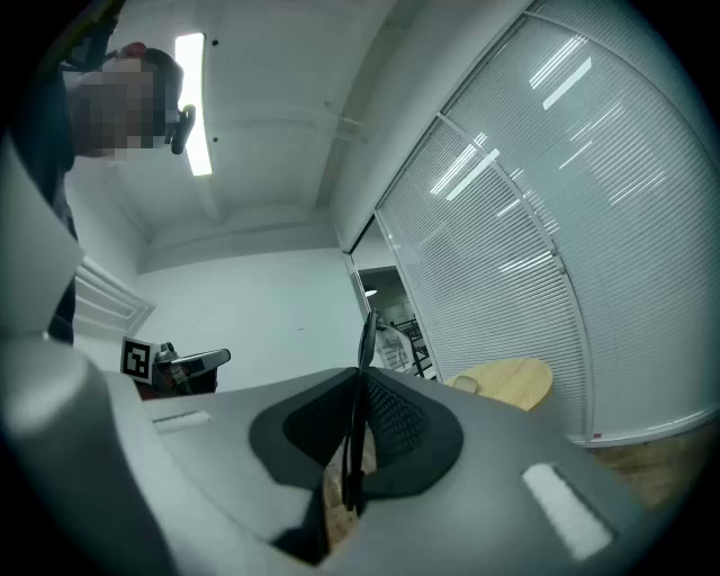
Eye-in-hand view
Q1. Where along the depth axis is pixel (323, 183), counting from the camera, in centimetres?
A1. Maybe 247.3 centimetres.

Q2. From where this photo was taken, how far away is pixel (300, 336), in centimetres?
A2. Estimated at 198.8 centimetres.

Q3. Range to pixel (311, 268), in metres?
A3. Estimated at 2.357 metres.

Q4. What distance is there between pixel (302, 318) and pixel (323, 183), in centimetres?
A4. Close to 211.6 centimetres.

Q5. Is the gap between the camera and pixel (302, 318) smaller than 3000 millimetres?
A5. yes

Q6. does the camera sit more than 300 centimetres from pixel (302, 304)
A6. no

